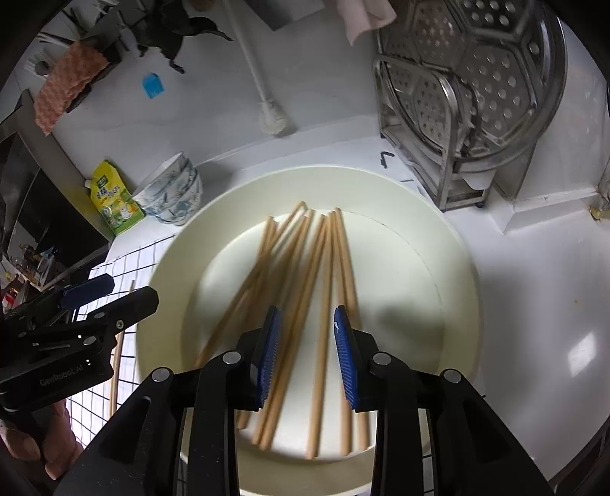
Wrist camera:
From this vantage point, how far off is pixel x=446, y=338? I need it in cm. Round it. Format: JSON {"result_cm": 16}
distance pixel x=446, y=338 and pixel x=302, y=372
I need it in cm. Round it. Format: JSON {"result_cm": 12}
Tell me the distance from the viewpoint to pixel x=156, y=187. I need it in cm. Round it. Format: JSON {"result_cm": 29}
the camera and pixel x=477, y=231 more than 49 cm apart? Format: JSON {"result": false}
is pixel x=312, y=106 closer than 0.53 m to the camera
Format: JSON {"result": true}
